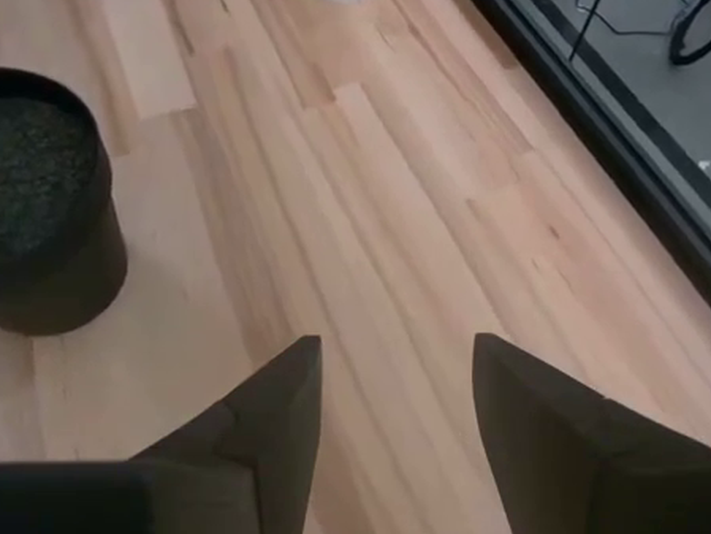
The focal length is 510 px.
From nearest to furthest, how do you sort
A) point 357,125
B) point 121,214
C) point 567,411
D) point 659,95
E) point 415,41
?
point 567,411 < point 121,214 < point 357,125 < point 415,41 < point 659,95

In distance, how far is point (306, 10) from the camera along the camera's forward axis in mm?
425

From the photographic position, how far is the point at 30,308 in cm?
24.0

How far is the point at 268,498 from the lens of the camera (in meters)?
0.061

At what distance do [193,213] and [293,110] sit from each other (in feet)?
0.358

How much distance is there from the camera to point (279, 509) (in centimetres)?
6.7

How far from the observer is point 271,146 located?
35.7 cm

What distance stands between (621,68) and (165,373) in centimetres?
181.9

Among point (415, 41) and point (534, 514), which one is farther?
point (415, 41)

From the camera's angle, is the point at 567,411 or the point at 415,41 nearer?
the point at 567,411

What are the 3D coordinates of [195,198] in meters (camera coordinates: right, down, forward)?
(-0.104, -0.044, 0.333)

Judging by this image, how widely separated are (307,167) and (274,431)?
11.87 inches

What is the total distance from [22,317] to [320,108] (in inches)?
9.24

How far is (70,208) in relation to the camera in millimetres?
224

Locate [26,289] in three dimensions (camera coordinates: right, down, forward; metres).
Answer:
(-0.142, 0.010, 0.219)

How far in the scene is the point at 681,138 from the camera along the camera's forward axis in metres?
1.533

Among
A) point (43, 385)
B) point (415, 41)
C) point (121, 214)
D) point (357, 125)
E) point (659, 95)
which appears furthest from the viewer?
point (659, 95)

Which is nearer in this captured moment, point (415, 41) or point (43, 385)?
point (43, 385)

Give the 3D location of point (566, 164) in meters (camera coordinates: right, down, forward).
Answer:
(0.152, -0.074, 0.369)

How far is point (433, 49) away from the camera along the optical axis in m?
0.413

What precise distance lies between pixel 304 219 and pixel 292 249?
0.078 ft

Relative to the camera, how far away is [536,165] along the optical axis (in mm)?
366
